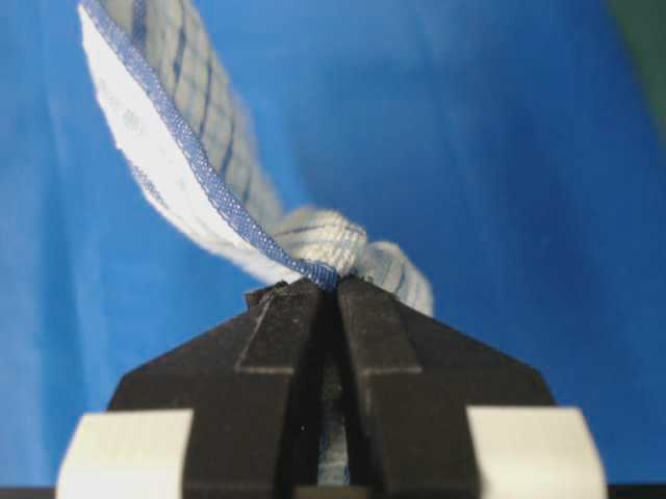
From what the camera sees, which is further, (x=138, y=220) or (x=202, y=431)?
(x=138, y=220)

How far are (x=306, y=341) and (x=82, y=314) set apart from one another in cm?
36.1

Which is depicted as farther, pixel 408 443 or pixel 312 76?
pixel 312 76

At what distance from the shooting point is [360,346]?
100 mm

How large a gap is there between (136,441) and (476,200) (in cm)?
41.1

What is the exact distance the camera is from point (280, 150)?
0.471m

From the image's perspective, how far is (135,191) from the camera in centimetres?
45.7

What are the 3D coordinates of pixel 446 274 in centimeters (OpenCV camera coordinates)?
(7.8, 1.0, 44.7)

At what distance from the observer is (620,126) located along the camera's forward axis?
480mm

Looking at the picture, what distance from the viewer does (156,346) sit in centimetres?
42.8

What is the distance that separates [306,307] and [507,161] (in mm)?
381

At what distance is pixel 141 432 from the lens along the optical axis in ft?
0.254

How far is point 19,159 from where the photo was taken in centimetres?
46.0

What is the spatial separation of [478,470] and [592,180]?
43.2 centimetres

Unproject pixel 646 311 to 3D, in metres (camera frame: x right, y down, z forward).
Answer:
(0.206, 0.034, 0.438)

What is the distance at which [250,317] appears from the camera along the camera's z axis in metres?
0.116

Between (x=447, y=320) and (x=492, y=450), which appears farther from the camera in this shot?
(x=447, y=320)

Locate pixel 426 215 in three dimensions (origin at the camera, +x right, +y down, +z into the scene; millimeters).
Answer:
(66, -30, 460)

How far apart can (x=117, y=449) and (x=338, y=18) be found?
475 mm

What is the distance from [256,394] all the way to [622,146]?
1.505 ft

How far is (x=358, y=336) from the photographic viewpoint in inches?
4.13
